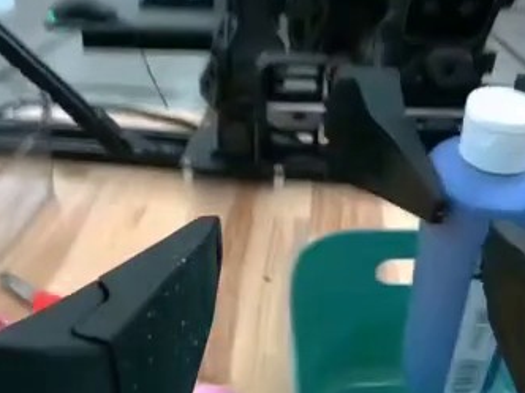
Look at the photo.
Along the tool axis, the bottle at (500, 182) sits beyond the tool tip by 7.4 centimeters.
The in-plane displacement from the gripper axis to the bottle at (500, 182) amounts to 6.2 centimeters right and 2.0 centimeters down.
